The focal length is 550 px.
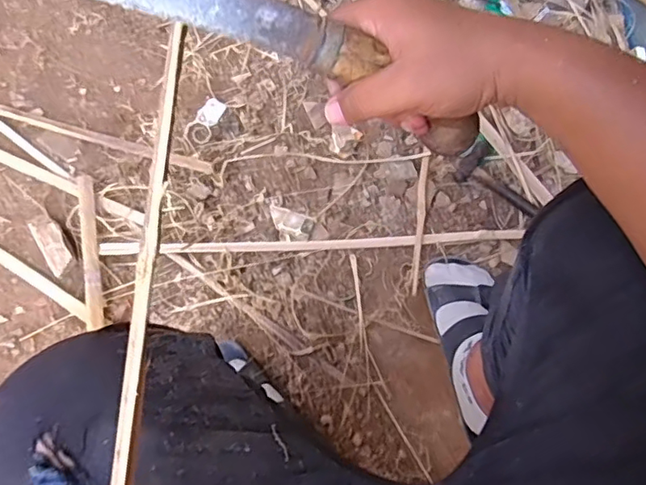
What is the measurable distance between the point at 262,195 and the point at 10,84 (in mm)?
482

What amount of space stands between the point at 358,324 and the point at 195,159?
0.365 meters

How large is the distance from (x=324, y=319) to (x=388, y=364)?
4.31 inches

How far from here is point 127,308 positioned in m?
0.839

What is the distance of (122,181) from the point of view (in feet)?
2.915

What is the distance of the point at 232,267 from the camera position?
2.679 ft

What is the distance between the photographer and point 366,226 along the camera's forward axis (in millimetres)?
822

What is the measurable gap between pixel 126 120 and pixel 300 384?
0.513 metres

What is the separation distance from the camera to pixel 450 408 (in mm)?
761

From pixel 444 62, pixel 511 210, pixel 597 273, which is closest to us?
pixel 444 62

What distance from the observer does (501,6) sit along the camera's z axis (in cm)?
87.1

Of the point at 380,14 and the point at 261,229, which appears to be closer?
the point at 380,14

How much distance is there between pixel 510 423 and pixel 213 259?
20.83 inches

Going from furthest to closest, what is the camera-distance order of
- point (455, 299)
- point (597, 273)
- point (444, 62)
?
1. point (455, 299)
2. point (597, 273)
3. point (444, 62)

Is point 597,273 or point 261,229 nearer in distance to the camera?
point 597,273

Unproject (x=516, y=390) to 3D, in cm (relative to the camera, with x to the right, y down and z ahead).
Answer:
(14.4, 10.8, 40.3)

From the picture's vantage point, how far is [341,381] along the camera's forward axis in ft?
2.488

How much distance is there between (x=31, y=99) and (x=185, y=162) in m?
0.300

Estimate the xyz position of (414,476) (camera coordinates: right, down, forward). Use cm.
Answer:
(12.4, 30.2, 74.2)

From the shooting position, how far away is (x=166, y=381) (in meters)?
0.388

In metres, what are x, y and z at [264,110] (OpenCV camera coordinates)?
(-0.092, -0.219, 0.902)

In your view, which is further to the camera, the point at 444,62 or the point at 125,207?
the point at 125,207

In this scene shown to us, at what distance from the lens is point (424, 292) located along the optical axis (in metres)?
0.787
